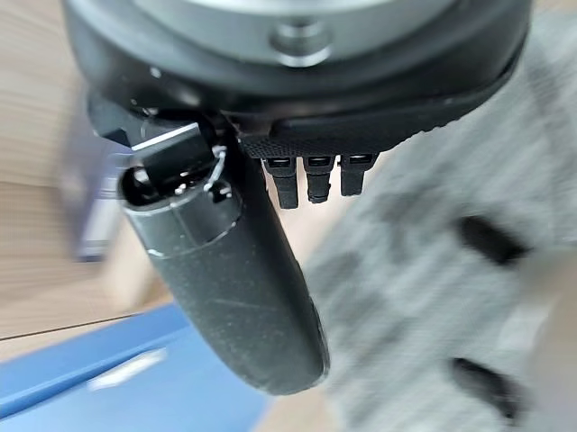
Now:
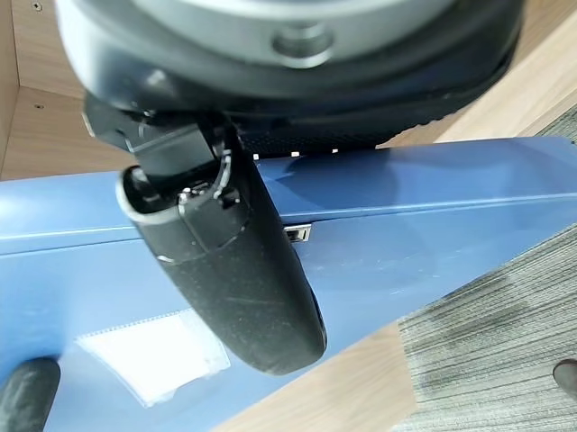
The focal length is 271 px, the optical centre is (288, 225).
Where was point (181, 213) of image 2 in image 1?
moved
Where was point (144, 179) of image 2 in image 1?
on the gripper
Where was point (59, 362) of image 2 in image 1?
out of view
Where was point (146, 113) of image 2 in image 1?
on the gripper
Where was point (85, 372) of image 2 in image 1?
out of view
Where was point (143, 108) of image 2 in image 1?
on the gripper
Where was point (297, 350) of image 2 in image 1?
on the gripper
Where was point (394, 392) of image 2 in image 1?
out of view
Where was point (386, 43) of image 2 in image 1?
on the gripper
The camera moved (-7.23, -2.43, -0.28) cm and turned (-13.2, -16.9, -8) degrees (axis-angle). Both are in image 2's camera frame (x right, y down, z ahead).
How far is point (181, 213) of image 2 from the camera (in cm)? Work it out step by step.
Same point in image 1: it moved, so can't triangulate
Depth by eye ≈ 4.9 cm
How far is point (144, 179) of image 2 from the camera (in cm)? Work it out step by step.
Same point in image 1: it moves with the camera, so can't triangulate
Depth by eye ≈ 5.5 cm
